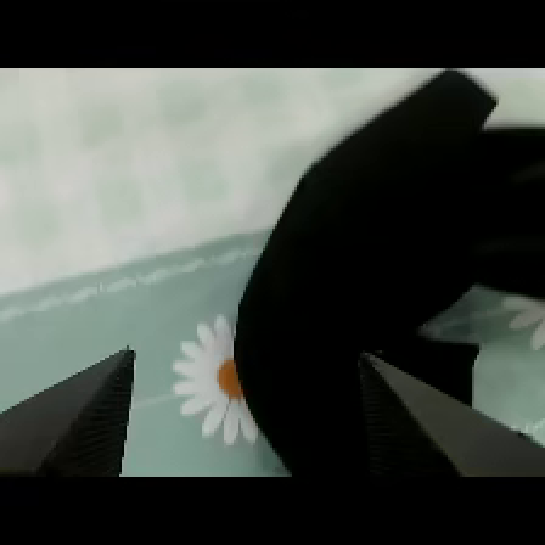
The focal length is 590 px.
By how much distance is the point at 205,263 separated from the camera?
1.757 ft

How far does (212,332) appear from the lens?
531 millimetres

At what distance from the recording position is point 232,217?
540mm

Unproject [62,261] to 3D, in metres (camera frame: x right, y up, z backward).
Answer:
(-0.174, 0.019, -0.532)

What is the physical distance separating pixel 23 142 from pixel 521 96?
472 millimetres

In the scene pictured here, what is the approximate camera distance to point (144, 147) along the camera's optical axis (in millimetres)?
542

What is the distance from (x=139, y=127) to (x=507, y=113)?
0.348m

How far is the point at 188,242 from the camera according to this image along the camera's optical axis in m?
0.537

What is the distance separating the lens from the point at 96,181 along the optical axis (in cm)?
53.8

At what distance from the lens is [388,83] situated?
0.554m

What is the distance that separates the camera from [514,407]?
53.3 centimetres

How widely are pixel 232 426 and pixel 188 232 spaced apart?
0.595 feet

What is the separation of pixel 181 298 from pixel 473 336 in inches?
10.62

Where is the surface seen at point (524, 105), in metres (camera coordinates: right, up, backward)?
(0.258, 0.168, -0.558)

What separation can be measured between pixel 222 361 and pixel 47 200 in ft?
0.715

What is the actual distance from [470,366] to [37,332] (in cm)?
39.3

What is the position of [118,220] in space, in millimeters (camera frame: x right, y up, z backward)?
(-124, 57, -536)

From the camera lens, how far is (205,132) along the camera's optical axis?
545mm
